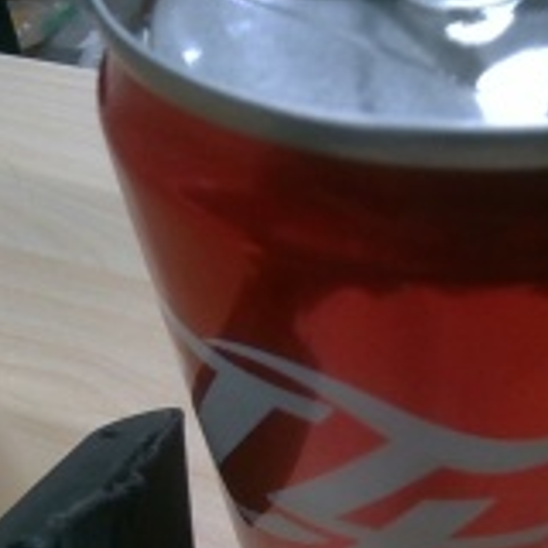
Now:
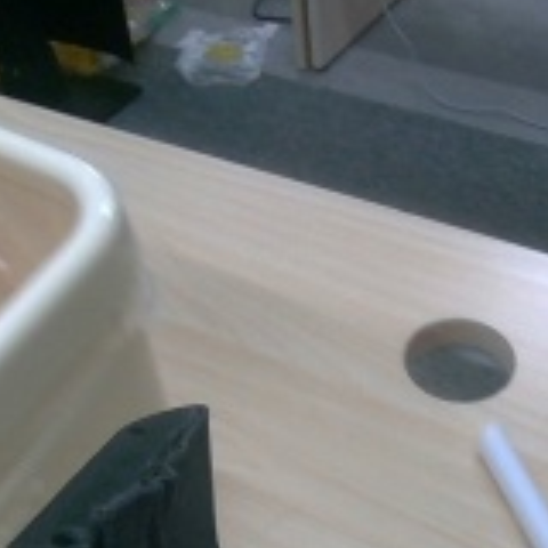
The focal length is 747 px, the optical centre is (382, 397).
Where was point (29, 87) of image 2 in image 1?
out of view
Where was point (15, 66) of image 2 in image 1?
out of view
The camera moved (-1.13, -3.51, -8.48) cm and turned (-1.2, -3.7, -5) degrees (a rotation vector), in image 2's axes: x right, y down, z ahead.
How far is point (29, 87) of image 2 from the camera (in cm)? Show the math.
Same point in image 1: out of view, so can't triangulate
Depth by eye: about 152.8 cm
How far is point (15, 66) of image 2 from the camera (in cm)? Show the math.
Same point in image 1: out of view, so can't triangulate
Depth by eye: about 149.4 cm
